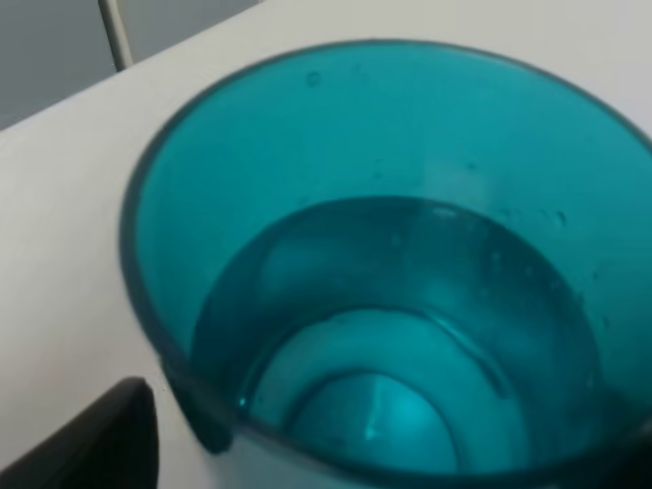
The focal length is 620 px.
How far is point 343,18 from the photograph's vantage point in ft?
0.940

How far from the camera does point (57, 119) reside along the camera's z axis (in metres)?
0.233

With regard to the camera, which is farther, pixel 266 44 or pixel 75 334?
pixel 266 44

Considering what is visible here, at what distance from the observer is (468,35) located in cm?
28.1

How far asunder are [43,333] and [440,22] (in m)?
0.215

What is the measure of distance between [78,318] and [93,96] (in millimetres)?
104

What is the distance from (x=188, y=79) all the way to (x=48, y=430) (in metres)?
0.149

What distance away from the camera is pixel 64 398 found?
0.160m

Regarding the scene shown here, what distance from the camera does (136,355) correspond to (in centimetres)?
16.9

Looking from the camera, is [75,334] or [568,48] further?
[568,48]

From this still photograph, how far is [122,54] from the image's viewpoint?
1.413 ft

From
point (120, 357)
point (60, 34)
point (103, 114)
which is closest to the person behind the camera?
point (120, 357)

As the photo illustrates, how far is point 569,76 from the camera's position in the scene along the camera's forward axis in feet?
0.860

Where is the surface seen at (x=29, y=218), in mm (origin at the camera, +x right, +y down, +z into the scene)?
(-95, -7, 200)

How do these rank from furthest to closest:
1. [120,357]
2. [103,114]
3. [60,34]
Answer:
[60,34]
[103,114]
[120,357]

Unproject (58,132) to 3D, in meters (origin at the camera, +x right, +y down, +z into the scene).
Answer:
(-0.097, -0.040, 0.228)

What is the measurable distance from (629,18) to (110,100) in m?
0.239

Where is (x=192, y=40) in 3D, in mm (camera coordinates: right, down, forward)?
(-58, -87, 271)

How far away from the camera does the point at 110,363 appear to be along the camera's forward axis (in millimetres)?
167

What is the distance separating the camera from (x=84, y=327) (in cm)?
17.4

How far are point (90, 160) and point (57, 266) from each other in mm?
47

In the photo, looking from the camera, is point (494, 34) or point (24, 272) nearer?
point (24, 272)

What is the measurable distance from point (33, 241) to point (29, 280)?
0.015 m
